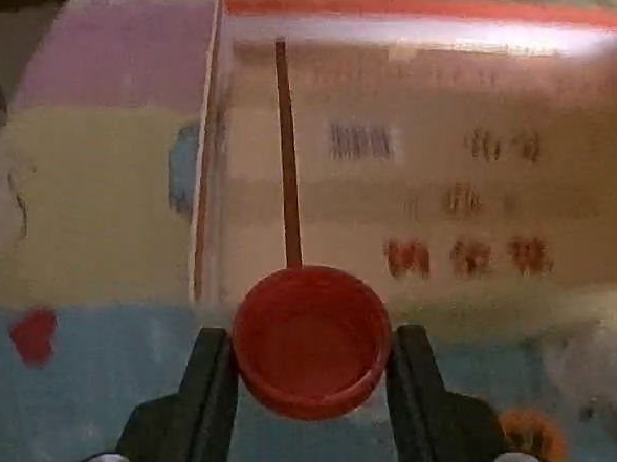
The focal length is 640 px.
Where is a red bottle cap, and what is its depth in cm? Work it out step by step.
Pixel: (312, 345)
Endpoints: (233, 343), (391, 343)
Size in the image = 391 − 233 = 158 px
Physical size ≈ 3.0 cm
Depth = focal length × physical size ÷ size in the image = 640 × 3.0 ÷ 158 = 12.2 cm
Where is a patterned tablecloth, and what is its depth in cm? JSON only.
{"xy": [134, 119], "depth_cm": 32.8}
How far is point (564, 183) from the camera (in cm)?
30.5
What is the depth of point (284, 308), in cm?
12.3
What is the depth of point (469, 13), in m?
0.39
